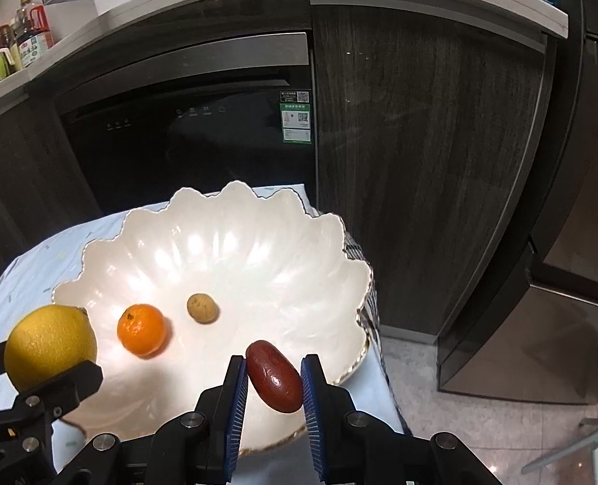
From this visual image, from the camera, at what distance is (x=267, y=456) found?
168 millimetres

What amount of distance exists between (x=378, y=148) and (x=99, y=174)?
62.1cm

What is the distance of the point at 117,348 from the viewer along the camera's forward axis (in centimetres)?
22.7

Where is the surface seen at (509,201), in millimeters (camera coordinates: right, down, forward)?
(333, -79, 382)

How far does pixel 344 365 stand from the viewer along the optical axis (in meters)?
0.164

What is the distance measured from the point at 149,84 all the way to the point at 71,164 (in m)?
0.362

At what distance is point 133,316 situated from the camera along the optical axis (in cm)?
21.5

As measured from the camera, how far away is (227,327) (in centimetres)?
24.9

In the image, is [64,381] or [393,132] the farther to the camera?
[393,132]

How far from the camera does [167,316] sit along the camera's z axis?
259mm

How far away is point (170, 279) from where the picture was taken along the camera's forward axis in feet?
0.958

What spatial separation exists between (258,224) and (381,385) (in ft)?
0.632

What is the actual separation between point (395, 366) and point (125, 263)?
67.5 centimetres

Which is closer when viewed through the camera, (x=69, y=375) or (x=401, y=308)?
(x=69, y=375)

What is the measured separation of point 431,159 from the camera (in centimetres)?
39.2

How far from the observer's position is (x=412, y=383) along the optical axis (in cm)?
65.4

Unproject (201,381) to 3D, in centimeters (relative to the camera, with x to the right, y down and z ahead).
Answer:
(-7.8, 11.0, 21.0)

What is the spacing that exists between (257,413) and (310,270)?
0.133 metres

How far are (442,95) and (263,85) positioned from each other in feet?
0.807

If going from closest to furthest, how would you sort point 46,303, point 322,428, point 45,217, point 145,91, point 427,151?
point 322,428, point 46,303, point 427,151, point 145,91, point 45,217

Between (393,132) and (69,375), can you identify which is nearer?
(69,375)

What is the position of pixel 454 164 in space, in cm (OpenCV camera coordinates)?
(22.9, -12.1, 38.3)

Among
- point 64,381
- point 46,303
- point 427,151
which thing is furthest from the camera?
point 427,151
